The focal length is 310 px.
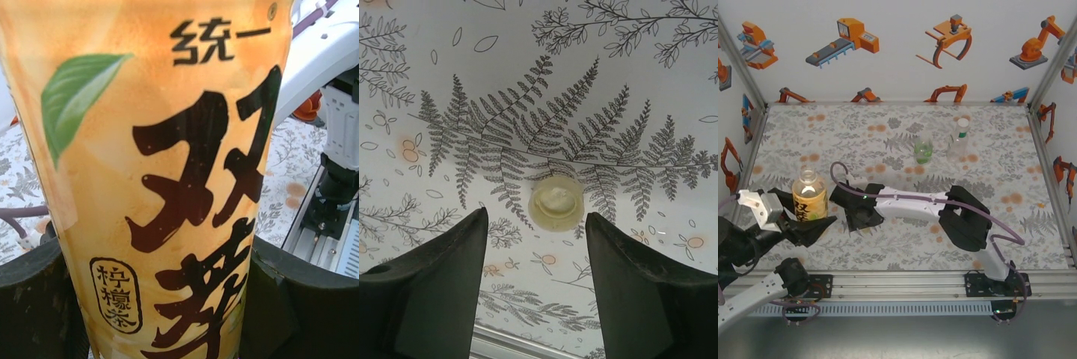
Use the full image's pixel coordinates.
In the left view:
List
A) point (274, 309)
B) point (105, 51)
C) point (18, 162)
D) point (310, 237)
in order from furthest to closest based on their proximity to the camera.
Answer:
point (18, 162)
point (310, 237)
point (274, 309)
point (105, 51)

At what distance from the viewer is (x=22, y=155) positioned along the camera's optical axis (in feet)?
2.280

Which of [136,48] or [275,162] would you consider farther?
[275,162]

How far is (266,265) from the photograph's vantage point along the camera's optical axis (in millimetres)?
83

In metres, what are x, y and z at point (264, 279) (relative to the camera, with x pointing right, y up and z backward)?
(0.021, -0.025, -0.078)

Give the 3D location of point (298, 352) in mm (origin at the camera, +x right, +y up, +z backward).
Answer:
(25, -37, -66)

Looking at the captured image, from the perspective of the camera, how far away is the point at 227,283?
0.075 m

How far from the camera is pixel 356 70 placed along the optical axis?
11.92 inches

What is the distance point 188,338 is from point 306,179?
0.663 meters

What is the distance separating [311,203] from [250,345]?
58.1cm

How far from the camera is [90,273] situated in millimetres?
67

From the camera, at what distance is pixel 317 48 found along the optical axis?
24.7cm

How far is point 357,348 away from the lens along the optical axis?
0.161 ft

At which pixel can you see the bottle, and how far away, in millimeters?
[162,172], 52 millimeters

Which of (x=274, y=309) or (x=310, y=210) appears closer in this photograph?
(x=274, y=309)

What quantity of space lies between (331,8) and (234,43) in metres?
0.272

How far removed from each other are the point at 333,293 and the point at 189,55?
0.149ft

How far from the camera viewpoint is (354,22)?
0.806 feet
